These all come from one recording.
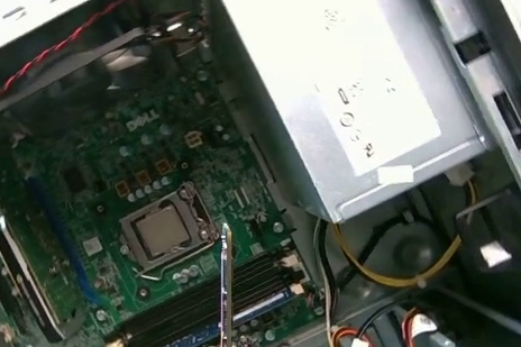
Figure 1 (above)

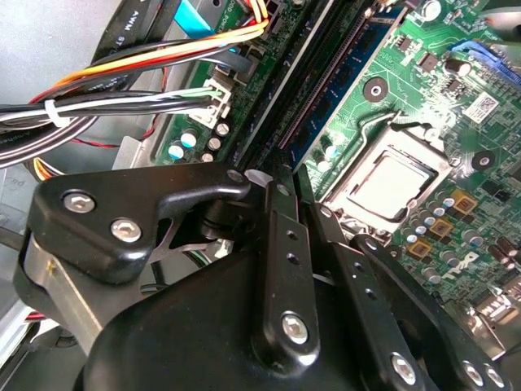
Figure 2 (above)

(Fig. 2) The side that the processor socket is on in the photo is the right.
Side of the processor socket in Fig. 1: left.
